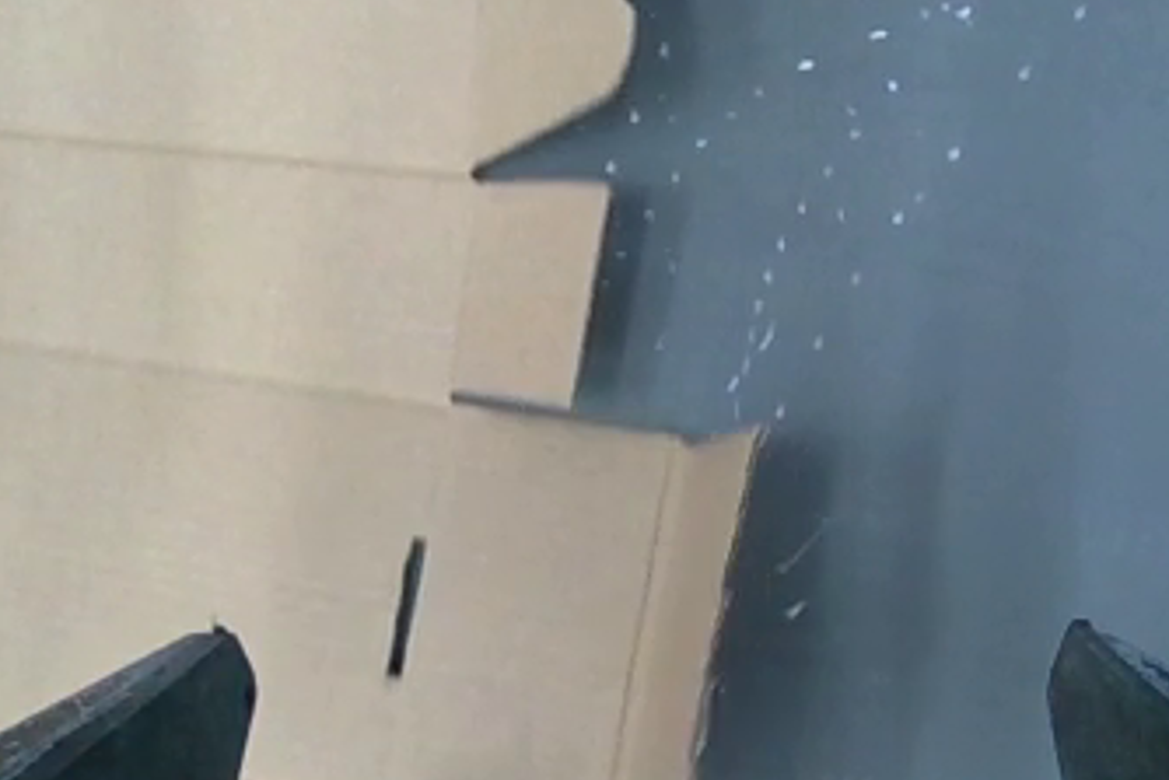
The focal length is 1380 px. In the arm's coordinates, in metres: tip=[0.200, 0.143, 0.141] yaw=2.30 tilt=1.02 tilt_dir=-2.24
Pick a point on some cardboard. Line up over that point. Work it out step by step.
Cardboard: at (64, 358)
Where the gripper would land: (832, 652)
Offset right in the image ≈ -0.178 m
Offset up in the image ≈ 0.066 m
Image right, in the arm's axes = (cos(yaw), sin(yaw)) = (cos(2.30), sin(2.30)) = (-0.666, 0.746)
Image up, in the arm's axes = (-sin(yaw), cos(yaw)) = (-0.746, -0.666)
Move = offset right × image right + offset up × image up = -0.178 × (-0.666, 0.746) + 0.066 × (-0.746, -0.666) = (0.069, -0.177) m
Target = tip + move = (0.200, 0.143) + (0.069, -0.177) = (0.269, -0.034) m
Distance to move = √(0.069² + (-0.177)²) = 0.190 m
Lined up already (within 0.02 m)? 0.190 ≥ 0.02, so no
